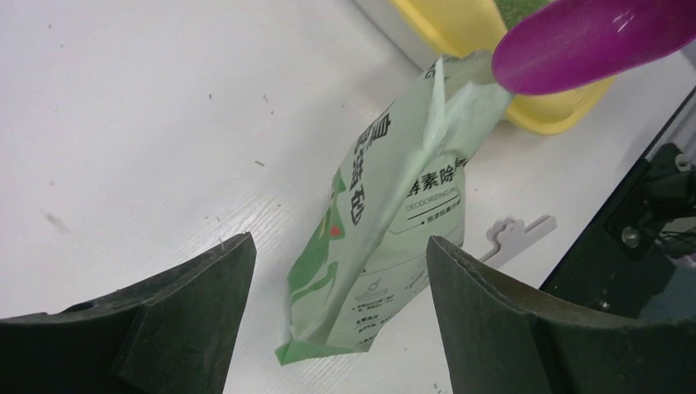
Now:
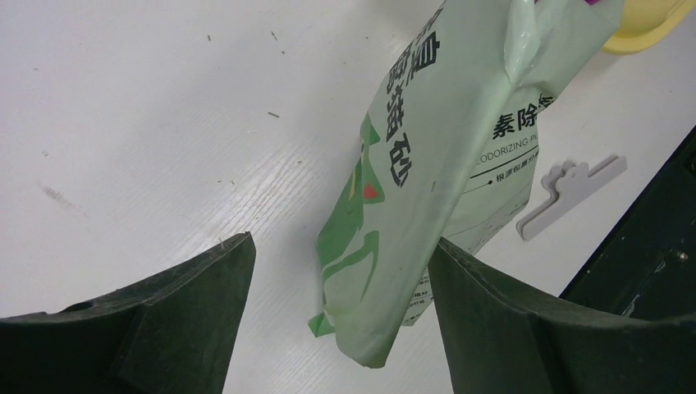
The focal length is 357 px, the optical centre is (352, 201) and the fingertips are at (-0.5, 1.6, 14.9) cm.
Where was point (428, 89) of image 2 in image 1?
[379, 153]
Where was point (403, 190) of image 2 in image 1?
[357, 228]
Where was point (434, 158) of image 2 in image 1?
[376, 202]
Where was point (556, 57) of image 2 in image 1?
[462, 134]
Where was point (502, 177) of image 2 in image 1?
[432, 219]
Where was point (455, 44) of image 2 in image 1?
[399, 124]
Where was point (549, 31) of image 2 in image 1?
[456, 120]
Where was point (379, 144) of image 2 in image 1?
[344, 193]
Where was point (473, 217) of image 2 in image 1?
[411, 250]
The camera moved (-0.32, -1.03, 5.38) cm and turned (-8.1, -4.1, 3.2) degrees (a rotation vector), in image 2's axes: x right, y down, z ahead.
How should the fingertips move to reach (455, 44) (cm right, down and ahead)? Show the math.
Match in image 1: (399, 124)
Lens distortion: small
With the camera's turn undone = (399, 124) rotated by (8.1, 4.1, -3.2) degrees = (422, 64)
Disparity in x = 422 - 455 = -33 px
Pixels from centre = 422 - 352 = 70 px
Depth = (focal length * move right - pixels from centre * move ahead) / disparity = (357 * (-0.32) - 70 * 5.38) / (-33) = (-114.24 - 376.6) / (-33) = -490.84 / (-33) = 14.9 cm
Right of the camera = (x - centre x) * depth / focal length = (455 - 352) * 14.9 / 357 = 4.3 cm
Down from the camera = (y - centre y) * depth / focal length = (44 - 201) * 14.9 / 357 = -6.6 cm
Offset = (right, down, depth) - fingertips = (4.3, -6.6, 14.9) - (-0.5, 1.6, 14.9) = (4.8, -8.2, 0.0) cm
Between the fingers? no
